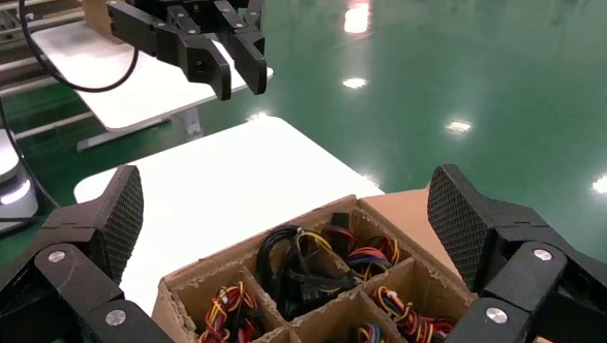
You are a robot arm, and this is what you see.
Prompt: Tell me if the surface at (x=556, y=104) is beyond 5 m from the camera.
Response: nope

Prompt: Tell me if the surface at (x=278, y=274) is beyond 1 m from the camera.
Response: nope

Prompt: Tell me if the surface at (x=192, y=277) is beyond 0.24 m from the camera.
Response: yep

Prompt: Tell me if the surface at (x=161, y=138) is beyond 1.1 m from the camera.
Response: yep

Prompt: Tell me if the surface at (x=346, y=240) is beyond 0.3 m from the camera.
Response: yep

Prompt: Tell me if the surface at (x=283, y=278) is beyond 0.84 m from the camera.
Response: nope

